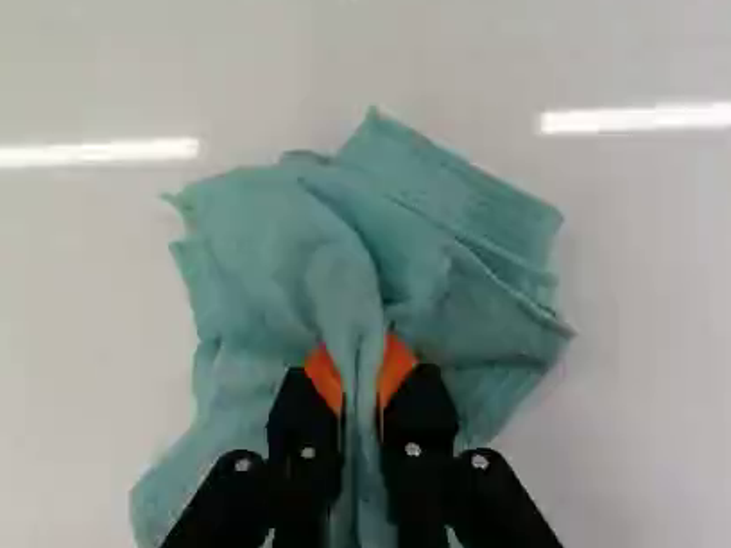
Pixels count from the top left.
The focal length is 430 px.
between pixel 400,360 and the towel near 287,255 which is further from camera towel near 287,255
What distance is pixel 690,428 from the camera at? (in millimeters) 197
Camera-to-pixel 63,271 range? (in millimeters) 233
